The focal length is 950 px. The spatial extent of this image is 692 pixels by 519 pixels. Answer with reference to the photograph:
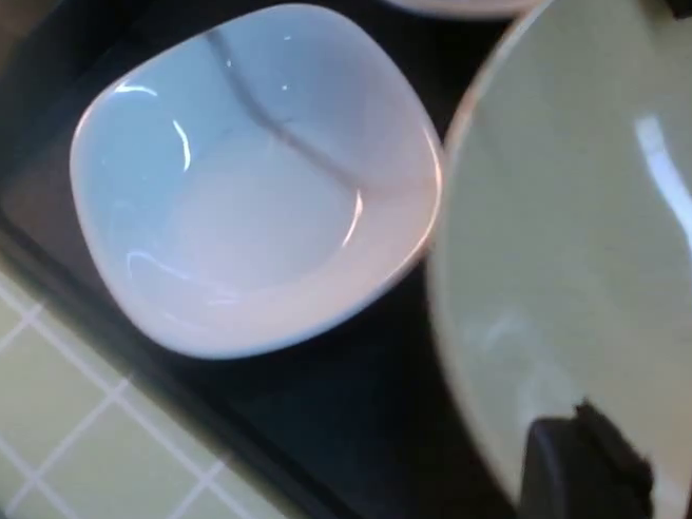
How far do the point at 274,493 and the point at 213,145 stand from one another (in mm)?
132

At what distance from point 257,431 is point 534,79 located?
0.148m

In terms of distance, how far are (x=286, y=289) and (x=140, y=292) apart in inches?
2.02

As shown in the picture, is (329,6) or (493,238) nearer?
(493,238)

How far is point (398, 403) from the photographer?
0.324 meters

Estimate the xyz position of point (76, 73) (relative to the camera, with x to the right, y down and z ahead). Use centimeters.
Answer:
(-10.9, -7.6, 38.2)

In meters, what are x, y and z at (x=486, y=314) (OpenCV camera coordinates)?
(0.037, 0.015, 0.259)

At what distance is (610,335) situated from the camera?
0.949ft

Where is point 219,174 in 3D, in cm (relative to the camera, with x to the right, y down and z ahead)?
(-4.8, -3.2, 35.9)

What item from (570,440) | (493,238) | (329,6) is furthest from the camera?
(329,6)

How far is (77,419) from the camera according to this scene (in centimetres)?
33.8

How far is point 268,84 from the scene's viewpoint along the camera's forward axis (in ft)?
1.181

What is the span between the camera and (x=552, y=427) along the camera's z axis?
0.109 meters

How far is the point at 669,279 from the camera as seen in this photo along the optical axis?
0.304 meters

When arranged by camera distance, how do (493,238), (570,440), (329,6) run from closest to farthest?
1. (570,440)
2. (493,238)
3. (329,6)

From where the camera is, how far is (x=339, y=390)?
32.9 centimetres

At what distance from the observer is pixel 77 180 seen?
1.121 feet

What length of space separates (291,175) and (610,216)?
0.118 metres

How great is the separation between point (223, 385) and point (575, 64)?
0.520 feet

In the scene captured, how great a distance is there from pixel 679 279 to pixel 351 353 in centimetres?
10.8

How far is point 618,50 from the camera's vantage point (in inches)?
11.33

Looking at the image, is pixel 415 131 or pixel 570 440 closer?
pixel 570 440
